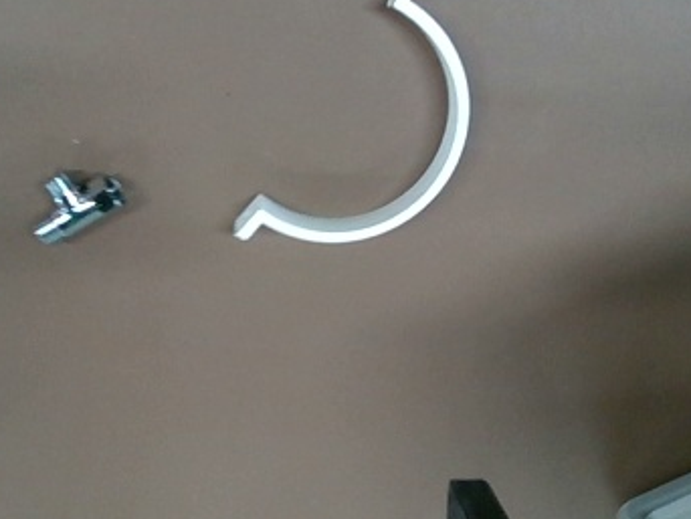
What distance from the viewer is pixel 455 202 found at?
0.518 metres

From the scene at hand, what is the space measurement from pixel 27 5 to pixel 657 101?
0.395m

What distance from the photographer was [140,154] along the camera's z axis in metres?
0.478

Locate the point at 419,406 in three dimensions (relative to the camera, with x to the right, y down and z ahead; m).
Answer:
(0.051, 0.104, 0.572)

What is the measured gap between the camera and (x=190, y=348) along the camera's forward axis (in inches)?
20.95

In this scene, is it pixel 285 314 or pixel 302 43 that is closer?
pixel 302 43

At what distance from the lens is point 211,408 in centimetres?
55.1

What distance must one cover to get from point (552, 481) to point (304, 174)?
0.304 metres

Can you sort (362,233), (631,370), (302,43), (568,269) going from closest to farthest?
(302,43), (362,233), (568,269), (631,370)

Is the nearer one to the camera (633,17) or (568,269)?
(633,17)

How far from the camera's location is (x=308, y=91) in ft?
1.569

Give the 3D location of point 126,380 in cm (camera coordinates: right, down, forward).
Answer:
(-15.1, 8.3, 53.4)

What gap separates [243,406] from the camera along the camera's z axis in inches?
21.80

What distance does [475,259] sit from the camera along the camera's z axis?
0.535 metres

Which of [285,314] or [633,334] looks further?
[633,334]

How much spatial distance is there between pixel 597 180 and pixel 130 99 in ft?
0.999

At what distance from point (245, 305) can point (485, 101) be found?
205mm

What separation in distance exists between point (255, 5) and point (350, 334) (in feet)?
0.747

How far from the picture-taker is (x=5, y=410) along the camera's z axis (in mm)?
531

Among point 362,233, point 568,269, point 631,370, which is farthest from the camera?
point 631,370

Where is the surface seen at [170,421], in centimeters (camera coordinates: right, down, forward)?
(-12.4, 11.3, 55.1)

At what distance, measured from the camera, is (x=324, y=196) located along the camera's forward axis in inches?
19.85

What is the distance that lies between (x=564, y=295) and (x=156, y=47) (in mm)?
318
